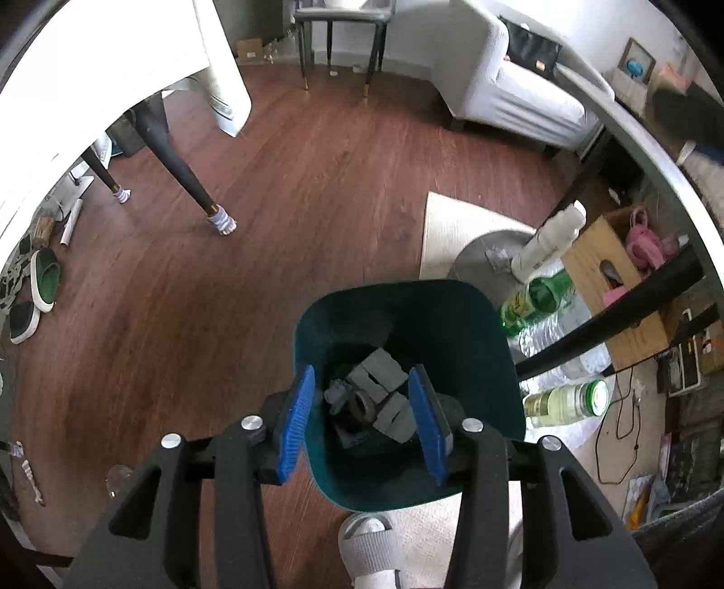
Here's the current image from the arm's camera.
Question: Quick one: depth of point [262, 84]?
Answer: ~106.9 cm

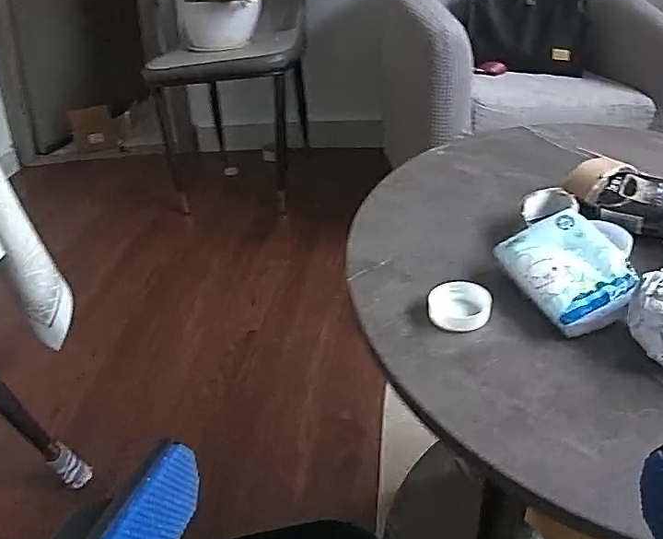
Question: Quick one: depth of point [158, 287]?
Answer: ~129.5 cm

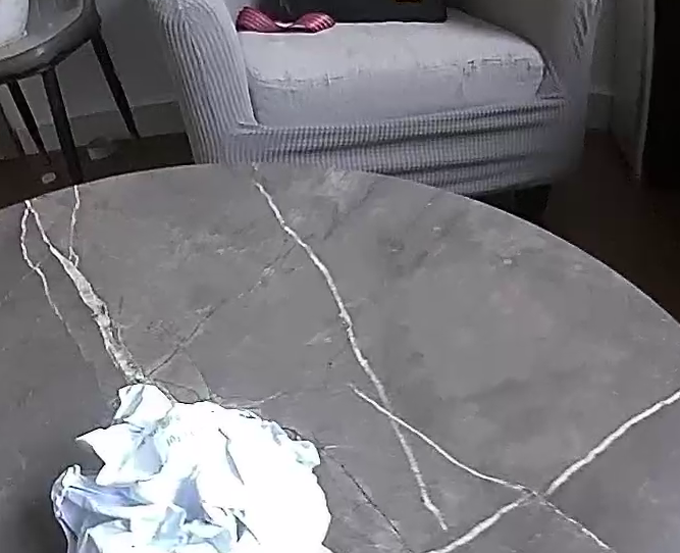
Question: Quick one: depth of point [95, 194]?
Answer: ~31.6 cm

